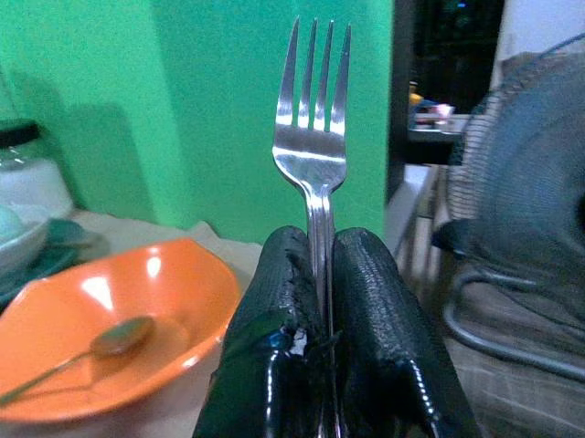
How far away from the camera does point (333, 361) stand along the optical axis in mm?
70

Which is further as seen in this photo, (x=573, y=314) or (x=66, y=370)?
(x=573, y=314)

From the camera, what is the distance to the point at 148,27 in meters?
0.394

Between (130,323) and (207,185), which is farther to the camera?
(207,185)

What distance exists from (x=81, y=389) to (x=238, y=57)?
30.9 centimetres

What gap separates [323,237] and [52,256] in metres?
0.421

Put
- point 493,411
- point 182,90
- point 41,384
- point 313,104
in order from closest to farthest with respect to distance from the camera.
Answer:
point 313,104, point 41,384, point 182,90, point 493,411

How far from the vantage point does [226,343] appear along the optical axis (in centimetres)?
6.4

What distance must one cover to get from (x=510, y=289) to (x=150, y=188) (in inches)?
25.64

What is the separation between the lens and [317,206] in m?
0.107

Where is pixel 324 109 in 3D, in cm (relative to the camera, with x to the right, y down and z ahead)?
(1.1, -3.8, 13.0)

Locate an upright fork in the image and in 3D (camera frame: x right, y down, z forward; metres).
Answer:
(313, 138), at (0.007, -0.026, 0.125)

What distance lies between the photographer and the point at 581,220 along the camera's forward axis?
486 millimetres

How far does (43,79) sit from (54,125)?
2.53 inches

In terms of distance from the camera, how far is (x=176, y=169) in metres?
0.459

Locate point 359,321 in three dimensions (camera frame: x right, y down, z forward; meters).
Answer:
(0.012, 0.018, 0.063)

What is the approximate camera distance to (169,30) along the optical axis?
1.255 ft

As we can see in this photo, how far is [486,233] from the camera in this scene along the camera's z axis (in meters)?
0.631
